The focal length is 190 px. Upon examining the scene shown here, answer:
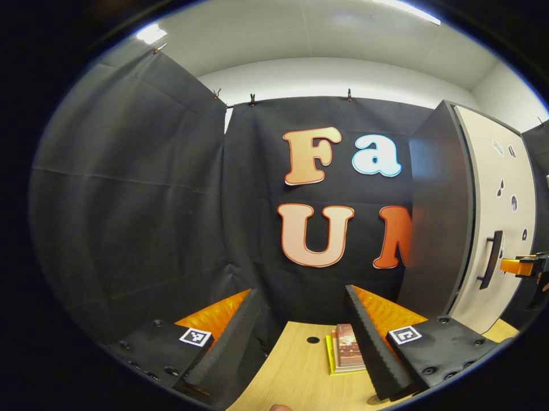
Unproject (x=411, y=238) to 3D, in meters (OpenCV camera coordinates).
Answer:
(0.512, 0.147, 0.536)

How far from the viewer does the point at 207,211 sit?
0.831 meters

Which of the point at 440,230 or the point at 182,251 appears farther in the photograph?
the point at 182,251

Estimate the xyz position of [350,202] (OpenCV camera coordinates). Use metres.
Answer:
(0.348, -0.016, 0.781)

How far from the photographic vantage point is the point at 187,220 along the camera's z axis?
2.294ft

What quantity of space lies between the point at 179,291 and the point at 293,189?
2.431ft

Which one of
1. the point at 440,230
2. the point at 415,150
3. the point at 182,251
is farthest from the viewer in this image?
the point at 182,251

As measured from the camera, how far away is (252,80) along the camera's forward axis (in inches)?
50.77

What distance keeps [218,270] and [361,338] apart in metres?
0.876

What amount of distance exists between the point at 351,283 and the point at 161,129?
1.126 metres

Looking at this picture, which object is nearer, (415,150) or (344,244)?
(415,150)

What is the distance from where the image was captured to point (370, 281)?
70.3 cm

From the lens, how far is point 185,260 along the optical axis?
0.652m

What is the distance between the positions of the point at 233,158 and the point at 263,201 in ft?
1.038

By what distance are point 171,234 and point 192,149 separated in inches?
16.79

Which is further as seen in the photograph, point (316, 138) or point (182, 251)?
point (316, 138)

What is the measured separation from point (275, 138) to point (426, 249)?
90.2cm

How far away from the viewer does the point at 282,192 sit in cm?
90.3

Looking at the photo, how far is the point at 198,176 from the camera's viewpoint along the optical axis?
779 mm

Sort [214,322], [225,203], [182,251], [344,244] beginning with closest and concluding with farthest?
[214,322]
[182,251]
[344,244]
[225,203]

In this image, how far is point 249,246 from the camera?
92.8 cm

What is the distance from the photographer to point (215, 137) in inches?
35.24

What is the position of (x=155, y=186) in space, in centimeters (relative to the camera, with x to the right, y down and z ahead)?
(-42.9, -7.6, 55.0)
